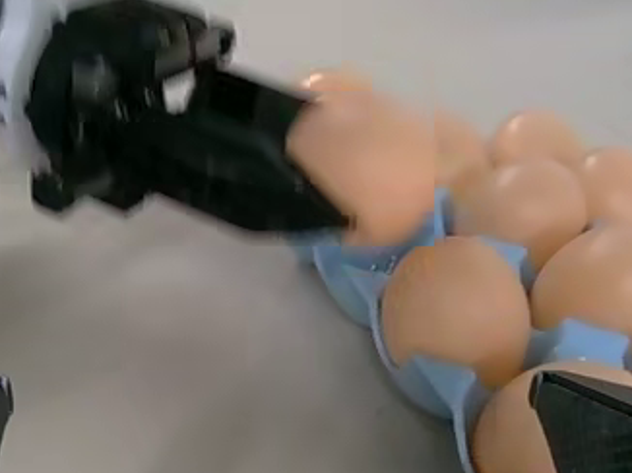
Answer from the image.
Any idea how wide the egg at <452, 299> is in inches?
1.6 in.
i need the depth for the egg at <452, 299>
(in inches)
8.2 in.
